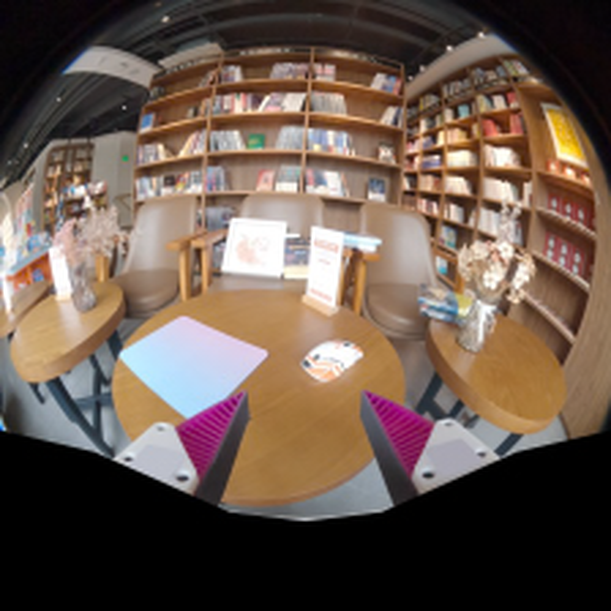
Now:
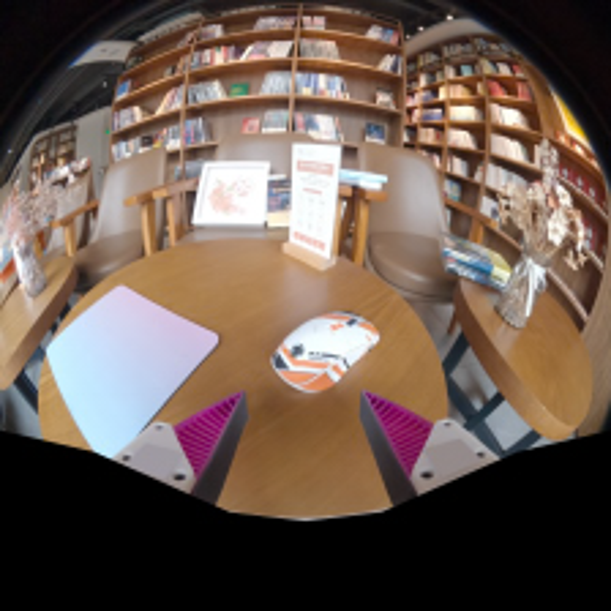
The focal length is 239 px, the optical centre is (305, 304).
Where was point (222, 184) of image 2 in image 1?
[246, 238]
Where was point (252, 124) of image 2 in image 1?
[267, 176]
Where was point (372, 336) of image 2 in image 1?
[359, 353]
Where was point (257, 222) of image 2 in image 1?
[276, 274]
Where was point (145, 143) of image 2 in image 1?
[168, 183]
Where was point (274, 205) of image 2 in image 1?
[289, 260]
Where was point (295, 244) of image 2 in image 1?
[311, 296]
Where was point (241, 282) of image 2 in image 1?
[276, 321]
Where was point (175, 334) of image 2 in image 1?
[238, 349]
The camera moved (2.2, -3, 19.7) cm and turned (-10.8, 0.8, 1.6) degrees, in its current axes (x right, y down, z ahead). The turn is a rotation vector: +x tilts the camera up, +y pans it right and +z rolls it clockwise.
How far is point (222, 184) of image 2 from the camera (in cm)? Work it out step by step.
Same point in image 1: (246, 238)
Lens distortion: too large to triangulate
Depth by eye ≈ 83.4 cm
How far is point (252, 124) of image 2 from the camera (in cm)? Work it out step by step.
Same point in image 1: (267, 176)
Lens distortion: too large to triangulate
Depth by eye ≈ 151.3 cm
